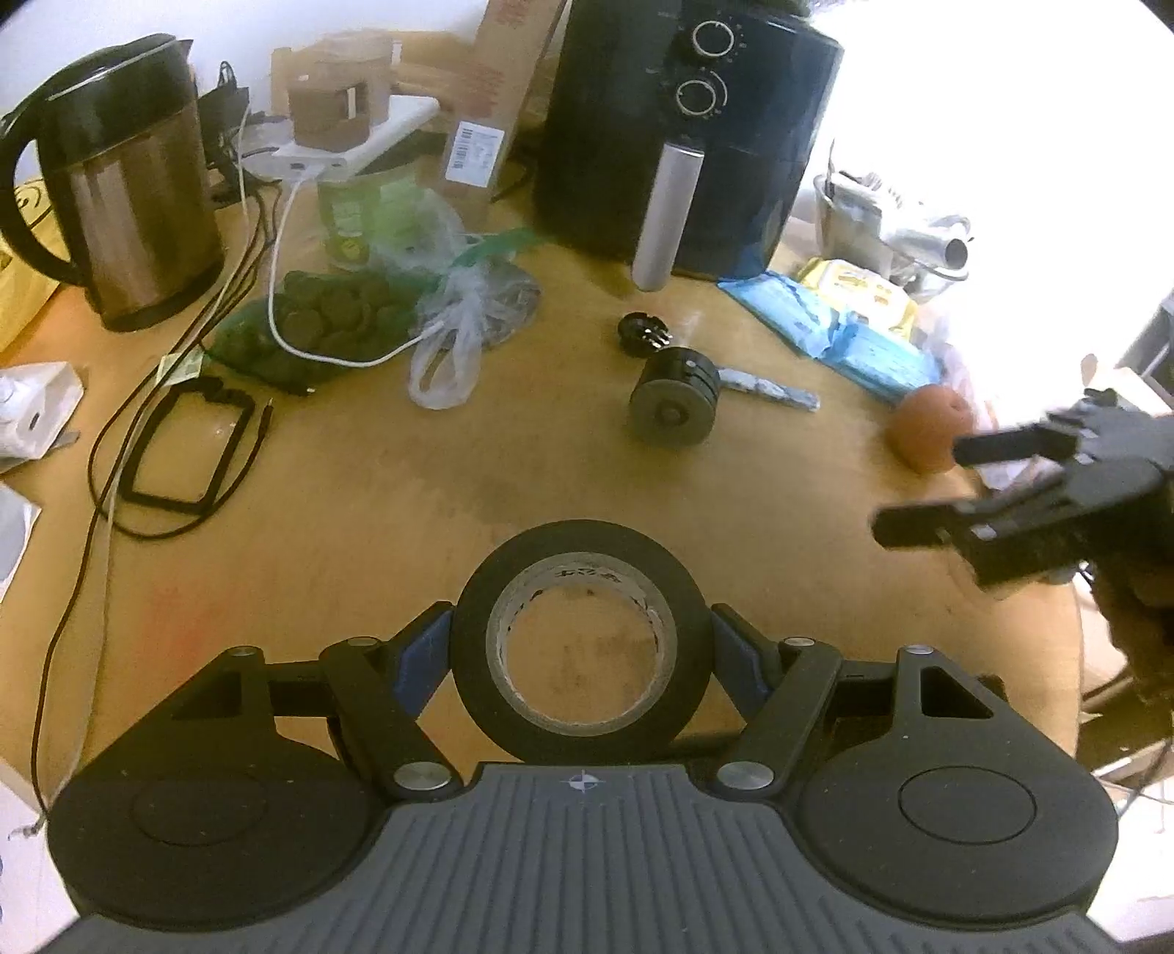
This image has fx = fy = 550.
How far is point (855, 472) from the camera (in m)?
0.402
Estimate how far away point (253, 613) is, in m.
0.265
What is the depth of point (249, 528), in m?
0.292
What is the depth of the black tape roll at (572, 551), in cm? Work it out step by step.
Actual span ≈ 6.4 cm
Edges: (450, 642), (712, 642)
Span in pixels = 712 − 450 = 262 px
Distance from the camera = focal length × actual span / span in pixels = 550 × 6.4 / 262 = 13.4 cm
